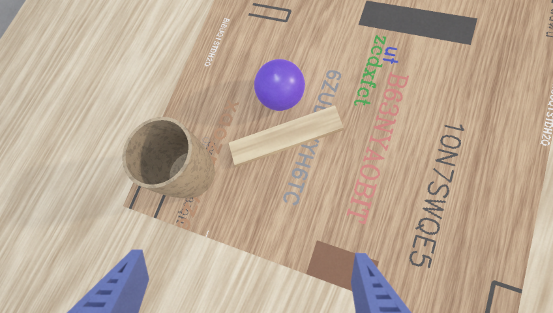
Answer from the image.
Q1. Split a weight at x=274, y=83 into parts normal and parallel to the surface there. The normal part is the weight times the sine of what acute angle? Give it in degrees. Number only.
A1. 66

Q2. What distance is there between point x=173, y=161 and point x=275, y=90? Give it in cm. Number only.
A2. 10.5

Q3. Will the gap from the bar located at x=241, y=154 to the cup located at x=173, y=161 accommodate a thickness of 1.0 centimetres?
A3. yes

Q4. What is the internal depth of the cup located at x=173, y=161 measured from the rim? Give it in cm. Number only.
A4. 5.8

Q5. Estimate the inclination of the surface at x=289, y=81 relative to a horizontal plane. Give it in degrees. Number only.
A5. 37

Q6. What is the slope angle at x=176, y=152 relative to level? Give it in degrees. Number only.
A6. 79

